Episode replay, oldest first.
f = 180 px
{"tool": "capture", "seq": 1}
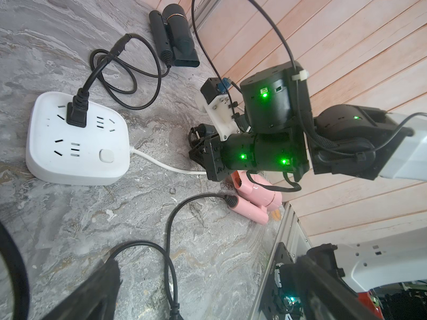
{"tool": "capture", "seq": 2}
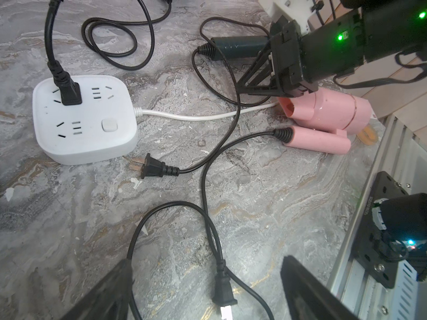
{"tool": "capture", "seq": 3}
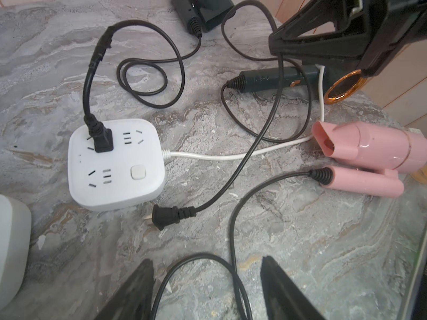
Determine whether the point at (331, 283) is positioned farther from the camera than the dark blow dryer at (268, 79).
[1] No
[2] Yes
[1] No
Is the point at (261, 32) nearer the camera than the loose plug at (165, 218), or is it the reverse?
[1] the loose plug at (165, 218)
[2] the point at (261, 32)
[1] the loose plug at (165, 218)
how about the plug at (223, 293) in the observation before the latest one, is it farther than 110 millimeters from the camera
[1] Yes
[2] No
[1] Yes
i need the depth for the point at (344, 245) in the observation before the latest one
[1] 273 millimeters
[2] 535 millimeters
[1] 273 millimeters
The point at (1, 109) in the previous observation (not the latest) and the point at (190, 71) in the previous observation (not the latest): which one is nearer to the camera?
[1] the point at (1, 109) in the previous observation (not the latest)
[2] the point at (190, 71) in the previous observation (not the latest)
[1] the point at (1, 109) in the previous observation (not the latest)
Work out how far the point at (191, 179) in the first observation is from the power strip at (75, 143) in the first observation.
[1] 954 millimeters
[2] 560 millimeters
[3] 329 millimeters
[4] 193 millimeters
[4] 193 millimeters
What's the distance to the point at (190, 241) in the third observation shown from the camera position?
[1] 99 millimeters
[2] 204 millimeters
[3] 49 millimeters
[2] 204 millimeters
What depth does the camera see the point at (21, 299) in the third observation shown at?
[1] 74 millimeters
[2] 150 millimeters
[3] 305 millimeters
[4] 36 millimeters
[2] 150 millimeters
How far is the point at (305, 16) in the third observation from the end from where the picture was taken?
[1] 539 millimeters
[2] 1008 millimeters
[1] 539 millimeters
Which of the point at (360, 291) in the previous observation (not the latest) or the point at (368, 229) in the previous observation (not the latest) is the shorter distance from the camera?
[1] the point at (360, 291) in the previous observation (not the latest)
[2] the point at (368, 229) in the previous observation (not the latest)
[1] the point at (360, 291) in the previous observation (not the latest)
